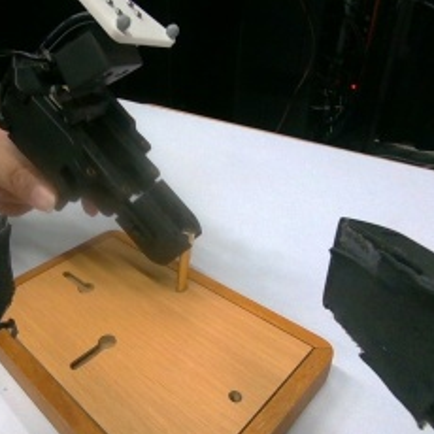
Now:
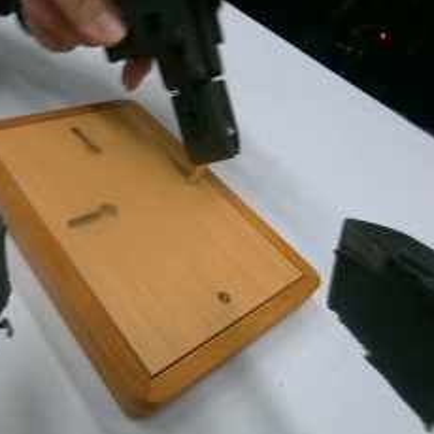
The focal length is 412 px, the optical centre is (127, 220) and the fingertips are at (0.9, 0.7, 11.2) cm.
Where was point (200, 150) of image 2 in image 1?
[160, 255]
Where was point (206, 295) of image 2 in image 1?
[216, 399]
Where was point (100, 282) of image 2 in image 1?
[108, 415]
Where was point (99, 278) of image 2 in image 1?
[106, 412]
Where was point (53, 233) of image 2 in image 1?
[58, 379]
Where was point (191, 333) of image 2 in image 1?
out of view
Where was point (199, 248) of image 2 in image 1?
[199, 352]
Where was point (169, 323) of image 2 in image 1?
out of view
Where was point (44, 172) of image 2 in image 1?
[43, 322]
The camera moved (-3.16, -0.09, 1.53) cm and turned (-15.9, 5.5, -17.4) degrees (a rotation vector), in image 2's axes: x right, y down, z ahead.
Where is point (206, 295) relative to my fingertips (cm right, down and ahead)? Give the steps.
Match in image 1: (216, 399)
Lens distortion: small
Without the rotation = (216, 399) rotated by (15.9, -5.5, 17.4) degrees = (134, 286)
Shift in x = 134 - 206 = -72 px
Pixels from centre = 134 - 127 = 7 px
Depth = (focal length * move right - pixels from centre * move ahead) / shift = (412 * (-3.16) - 7 * 1.53) / (-72) = (-1301.92 - 10.71) / (-72) = -1312.63 / (-72) = 18.2 cm
Right of the camera = (x - centre x) * depth / focal length = (206 - 127) * 18.2 / 412 = 3.5 cm
Down from the camera = (y - centre y) * depth / focal length = (295 - 220) * 18.2 / 412 = 3.3 cm
From the fingertips = (right, down, depth) - fingertips = (3.5, 3.3, 18.2) - (0.9, 0.7, 11.2) = (2.6, 2.6, 7.0) cm
Would the fingertips close on that exact spot? no
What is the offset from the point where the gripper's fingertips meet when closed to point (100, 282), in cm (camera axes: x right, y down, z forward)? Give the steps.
Match in image 1: (108, 415)
Lens distortion: small
Without the rotation = (108, 415) rotated by (15.9, -5.5, 17.4) degrees = (34, 273)
Shift in x = 34 - 100 = -66 px
Pixels from centre = 34 - 127 = -93 px
Depth = (focal length * move right - pixels from centre * move ahead) / shift = (412 * (-3.16) - (-93) * 1.53) / (-66) = (-1301.92 - (-142.29)) / (-66) = -1159.63 / (-66) = 17.6 cm
Right of the camera = (x - centre x) * depth / focal length = (100 - 127) * 17.6 / 412 = -1.2 cm
Down from the camera = (y - centre y) * depth / focal length = (282 - 220) * 17.6 / 412 = 2.6 cm
From the fingertips = (right, down, depth) - fingertips = (-1.2, 2.6, 17.6) - (0.9, 0.7, 11.2) = (-2.1, 1.9, 6.4) cm
Would the fingertips close on that exact spot? no
